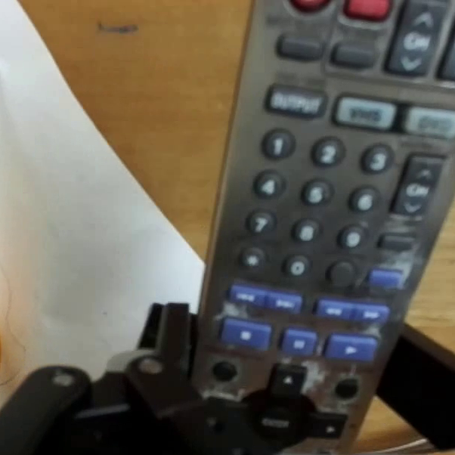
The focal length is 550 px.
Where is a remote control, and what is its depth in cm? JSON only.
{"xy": [370, 76], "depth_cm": 11.0}
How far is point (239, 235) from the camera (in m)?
0.13
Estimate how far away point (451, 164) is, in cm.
11.5
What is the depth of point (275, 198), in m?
0.12
